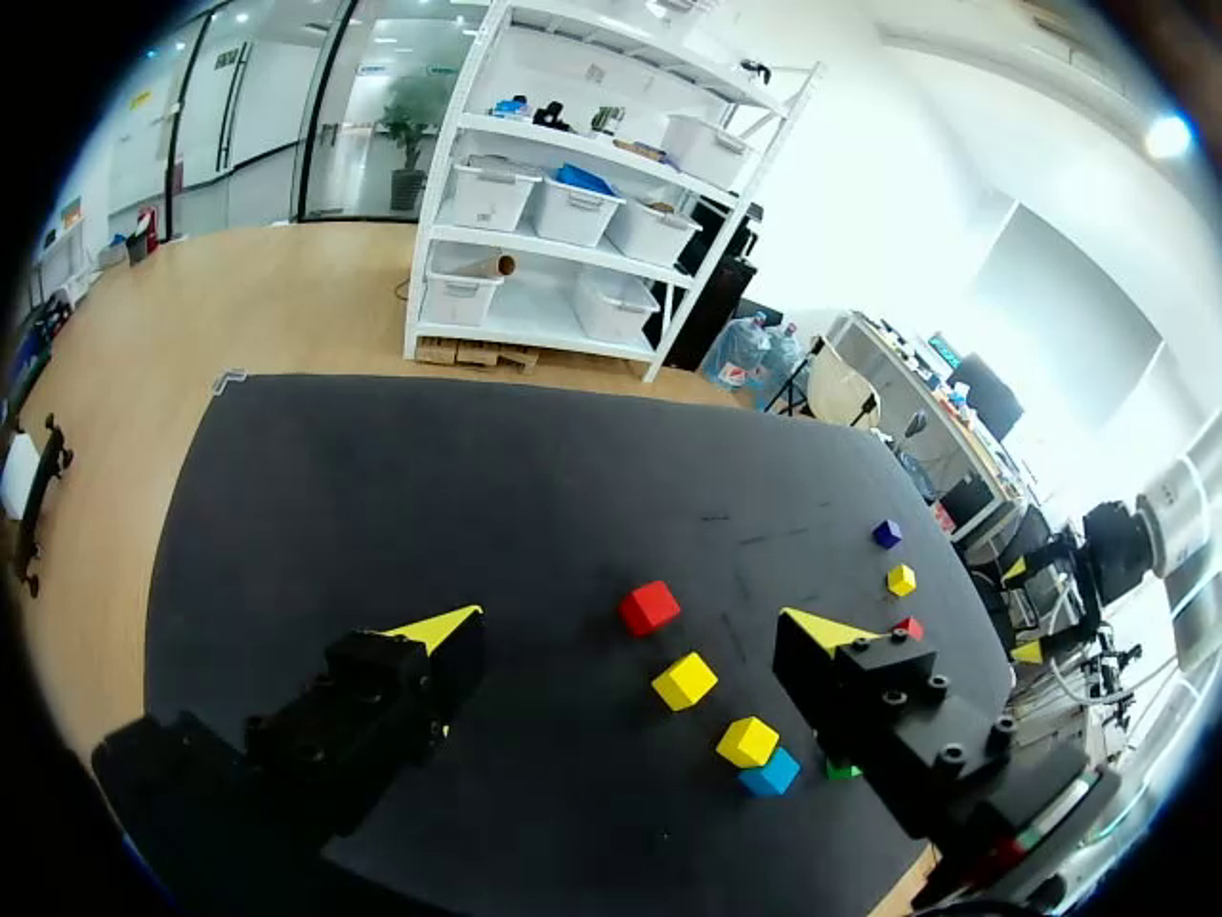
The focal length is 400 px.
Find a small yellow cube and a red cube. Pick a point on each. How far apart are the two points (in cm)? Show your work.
Small yellow cube: at (902, 581), depth ~ 44.2 cm
Red cube: at (652, 606), depth ~ 28.2 cm
Offset across the image ~ 36.1 cm
Depth offset = 44.2 - 28.2 = 16.0 cm
Distance = sqrt(offset across the image**2 + depth offset**2) = sqrt(36.1**2 + 16.0**2) = 39.5 cm
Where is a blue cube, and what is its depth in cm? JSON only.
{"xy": [766, 782], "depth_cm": 21.4}
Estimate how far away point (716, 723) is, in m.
0.26
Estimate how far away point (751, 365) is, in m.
2.06
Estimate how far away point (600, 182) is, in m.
1.29
